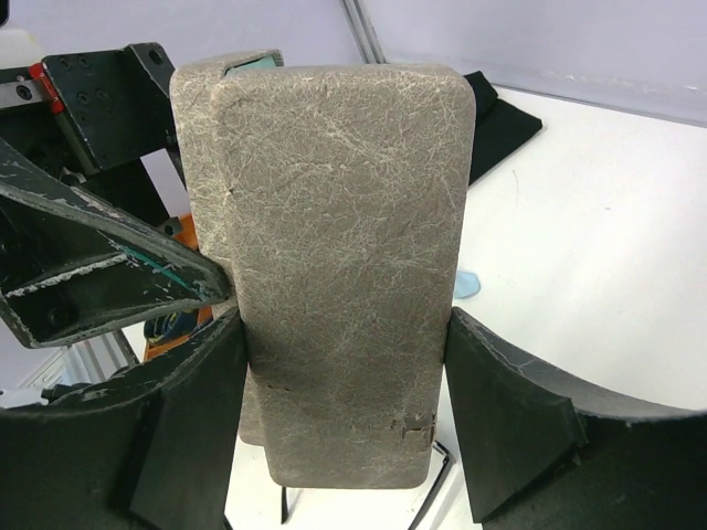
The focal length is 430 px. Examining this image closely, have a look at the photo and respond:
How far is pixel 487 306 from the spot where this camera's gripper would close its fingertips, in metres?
0.371

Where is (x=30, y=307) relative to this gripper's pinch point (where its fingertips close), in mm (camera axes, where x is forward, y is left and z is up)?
(2, 113, 2)

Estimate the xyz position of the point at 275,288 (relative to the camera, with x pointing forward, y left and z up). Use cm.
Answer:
(12.3, 2.2, -0.6)

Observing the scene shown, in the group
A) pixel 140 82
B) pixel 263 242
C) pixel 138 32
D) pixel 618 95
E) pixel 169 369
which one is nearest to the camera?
pixel 169 369

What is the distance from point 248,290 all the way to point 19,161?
0.291 feet

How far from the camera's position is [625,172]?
51.4 centimetres

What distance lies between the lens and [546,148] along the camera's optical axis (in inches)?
22.93

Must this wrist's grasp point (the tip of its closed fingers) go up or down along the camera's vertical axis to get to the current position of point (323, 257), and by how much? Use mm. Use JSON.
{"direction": "up", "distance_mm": 19}

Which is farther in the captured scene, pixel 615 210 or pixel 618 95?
pixel 618 95

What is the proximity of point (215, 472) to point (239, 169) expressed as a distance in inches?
2.95

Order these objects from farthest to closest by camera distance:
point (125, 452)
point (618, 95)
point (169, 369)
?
1. point (618, 95)
2. point (169, 369)
3. point (125, 452)

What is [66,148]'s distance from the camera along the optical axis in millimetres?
191

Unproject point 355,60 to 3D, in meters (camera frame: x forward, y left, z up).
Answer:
(0.883, -0.003, 0.425)

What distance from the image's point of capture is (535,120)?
601 mm

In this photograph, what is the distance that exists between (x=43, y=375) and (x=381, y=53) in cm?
86.3

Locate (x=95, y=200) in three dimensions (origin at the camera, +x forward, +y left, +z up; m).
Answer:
(0.140, 0.085, 0.022)

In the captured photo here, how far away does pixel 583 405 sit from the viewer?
0.066 m

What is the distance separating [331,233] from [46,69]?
0.153 metres

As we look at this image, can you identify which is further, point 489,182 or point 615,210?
point 489,182

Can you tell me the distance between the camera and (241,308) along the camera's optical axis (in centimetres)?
12.8

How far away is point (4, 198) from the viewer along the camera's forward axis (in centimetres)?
14.5

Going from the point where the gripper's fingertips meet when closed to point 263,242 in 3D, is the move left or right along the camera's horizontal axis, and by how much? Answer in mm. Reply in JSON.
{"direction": "left", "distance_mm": 22}

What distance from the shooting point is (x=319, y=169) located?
106 mm

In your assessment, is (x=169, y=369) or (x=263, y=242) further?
(x=263, y=242)

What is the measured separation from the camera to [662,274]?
431 mm

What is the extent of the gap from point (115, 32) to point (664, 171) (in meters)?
0.736

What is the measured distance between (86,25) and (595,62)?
684 mm
